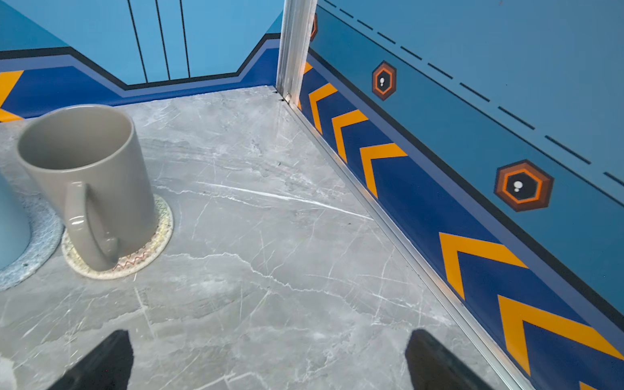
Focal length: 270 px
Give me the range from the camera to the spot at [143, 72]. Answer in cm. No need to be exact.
41 cm.

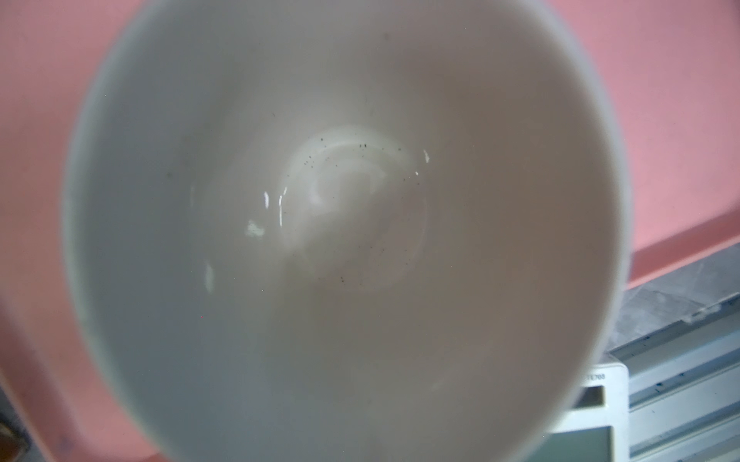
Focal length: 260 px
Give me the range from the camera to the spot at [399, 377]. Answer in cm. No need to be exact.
8 cm.

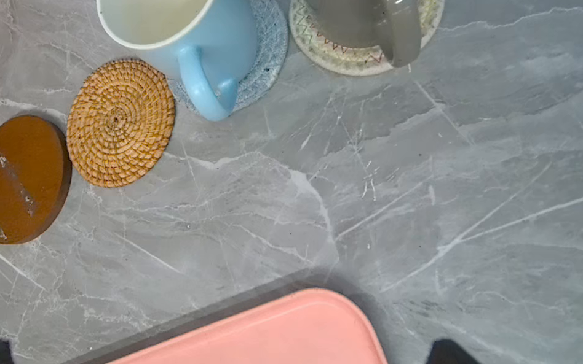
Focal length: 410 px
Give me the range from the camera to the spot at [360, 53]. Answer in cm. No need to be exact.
29 cm.

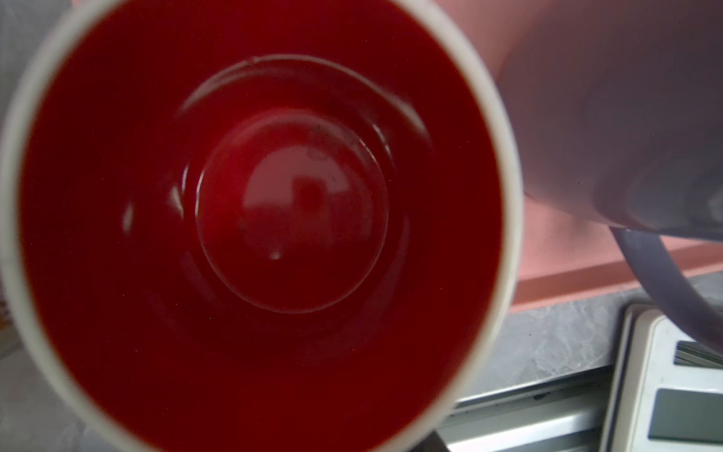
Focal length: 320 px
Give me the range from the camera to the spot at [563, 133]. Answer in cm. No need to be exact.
10 cm.

